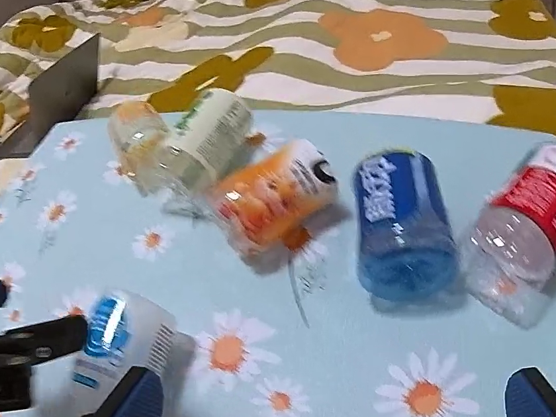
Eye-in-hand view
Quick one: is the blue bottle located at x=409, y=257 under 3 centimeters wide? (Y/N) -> N
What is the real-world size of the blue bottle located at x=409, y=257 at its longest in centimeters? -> 10.1 centimeters.
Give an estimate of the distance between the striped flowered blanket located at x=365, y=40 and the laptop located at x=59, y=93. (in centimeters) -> Straight line: 74.0 centimeters.
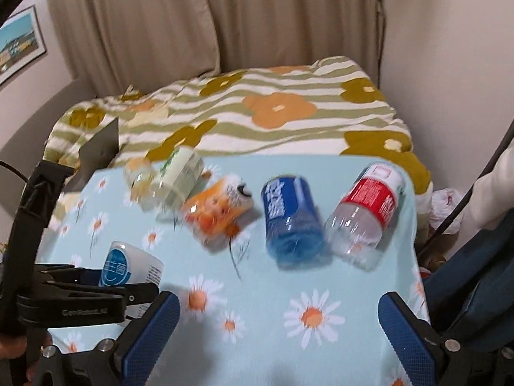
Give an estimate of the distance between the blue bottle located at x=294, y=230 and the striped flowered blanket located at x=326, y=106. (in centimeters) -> Straight line: 75.8 centimeters.
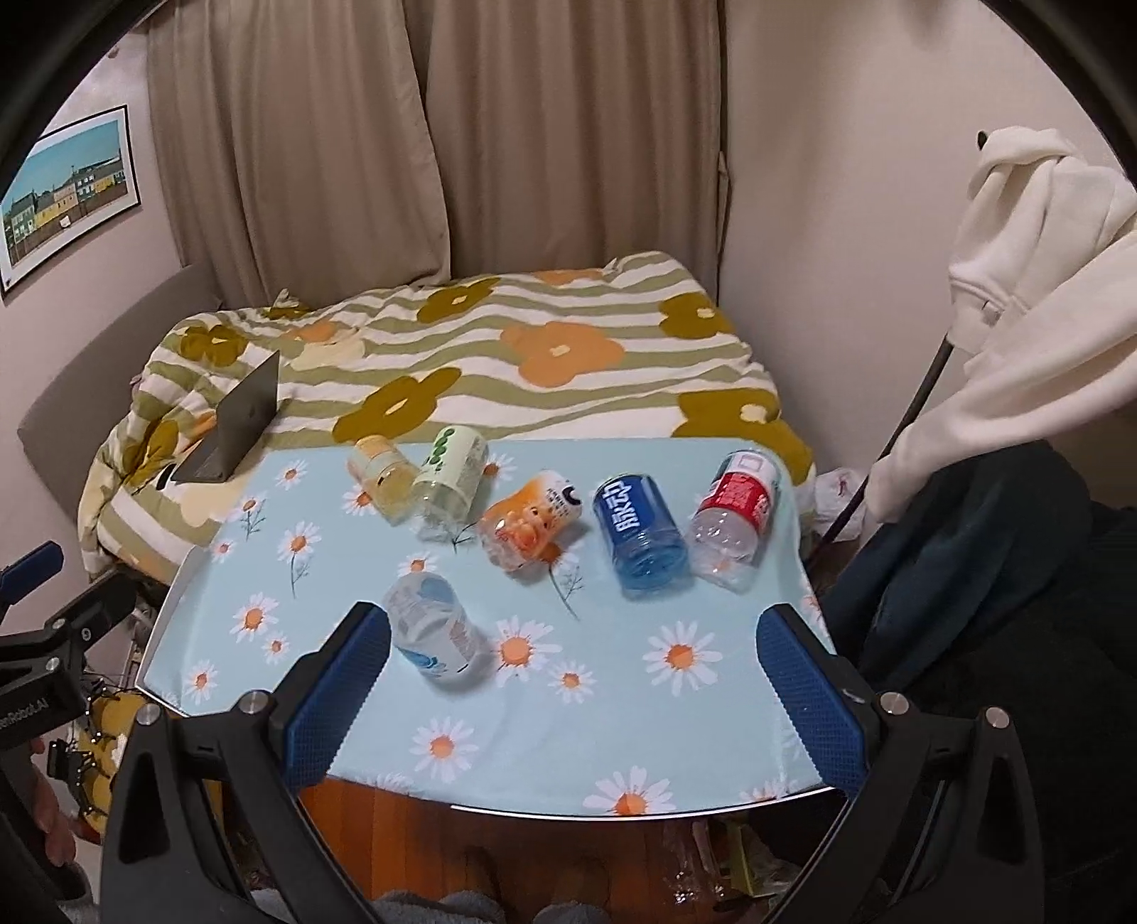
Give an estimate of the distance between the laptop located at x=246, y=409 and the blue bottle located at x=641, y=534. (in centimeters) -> Straight line: 95.9 centimeters.
